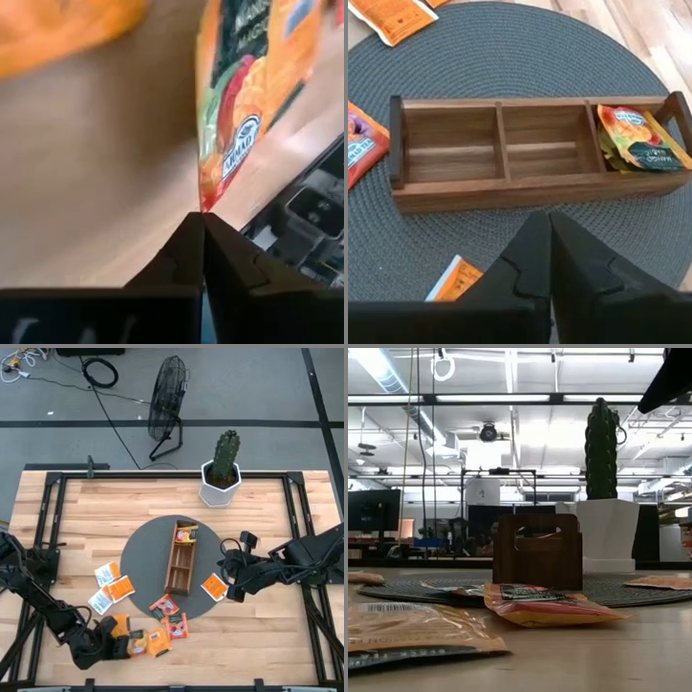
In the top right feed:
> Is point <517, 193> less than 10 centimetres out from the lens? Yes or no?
No
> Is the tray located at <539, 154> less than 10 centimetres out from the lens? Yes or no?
No
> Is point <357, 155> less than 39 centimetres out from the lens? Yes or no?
Yes
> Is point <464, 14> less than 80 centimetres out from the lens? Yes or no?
Yes
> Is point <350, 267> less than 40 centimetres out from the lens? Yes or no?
Yes
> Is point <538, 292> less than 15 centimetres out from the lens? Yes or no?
Yes
